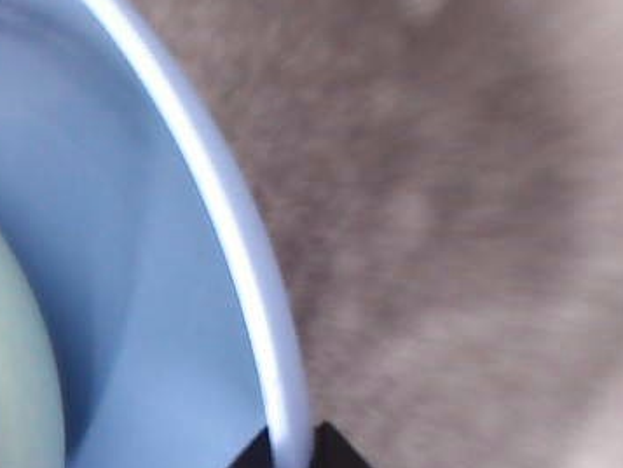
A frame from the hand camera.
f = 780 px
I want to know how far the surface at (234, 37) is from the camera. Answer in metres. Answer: 0.176
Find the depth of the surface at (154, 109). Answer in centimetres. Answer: 13.8
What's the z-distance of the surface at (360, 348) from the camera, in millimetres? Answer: 163
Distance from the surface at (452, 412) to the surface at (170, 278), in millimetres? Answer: 61
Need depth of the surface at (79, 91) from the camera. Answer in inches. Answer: 5.9
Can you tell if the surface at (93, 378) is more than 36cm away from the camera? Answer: No
